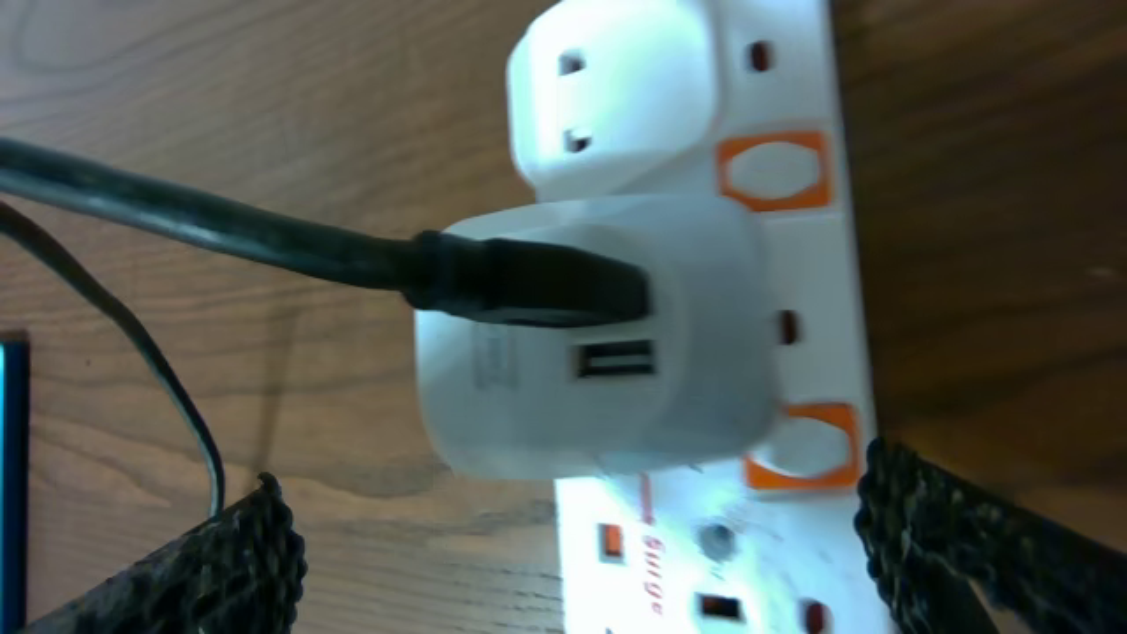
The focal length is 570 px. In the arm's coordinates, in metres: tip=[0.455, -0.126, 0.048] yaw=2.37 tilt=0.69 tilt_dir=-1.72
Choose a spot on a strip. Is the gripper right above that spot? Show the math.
Strip: pixel (581, 564)
Going straight down, the gripper lands at: (621, 491)
Offset right in the picture ≈ -0.011 m
Offset up in the picture ≈ -0.018 m
Picture right, in the arm's axes = (cos(yaw), sin(yaw)) = (cos(2.37), sin(2.37)) = (-0.717, 0.697)
Picture up, in the arm's axes = (-sin(yaw), cos(yaw)) = (-0.697, -0.717)
Move = offset right × picture right + offset up × picture up = -0.011 × (-0.717, 0.697) + (-0.018) × (-0.697, -0.717) = (0.020, 0.005) m
Goal = tip + move = (0.455, -0.126) + (0.020, 0.005) = (0.475, -0.121) m
Length of the move = √(0.020² + 0.005²) = 0.021 m
Lined up (within 0.02 m)? 0.021 ≥ 0.02, so no
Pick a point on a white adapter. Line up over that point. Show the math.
White adapter: pixel (599, 360)
Going straight down, the gripper lands at: (621, 491)
Offset right in the picture ≈ 0.009 m, ignoring height (the point only appears left of the landing spot because of the viewpoint)
Offset up in the picture ≈ 0.027 m
Picture right, in the arm's axes = (cos(yaw), sin(yaw)) = (cos(2.37), sin(2.37)) = (-0.717, 0.697)
Picture up, in the arm's axes = (-sin(yaw), cos(yaw)) = (-0.697, -0.717)
Move = offset right × picture right + offset up × picture up = 0.009 × (-0.717, 0.697) + 0.027 × (-0.697, -0.717) = (-0.025, -0.013) m
Goal = tip + move = (0.455, -0.126) + (-0.025, -0.013) = (0.430, -0.139) m
Length of the move = √((-0.025)² + (-0.013)²) = 0.028 m
Lined up already (within 0.02 m)? 0.028 ≥ 0.02, so no
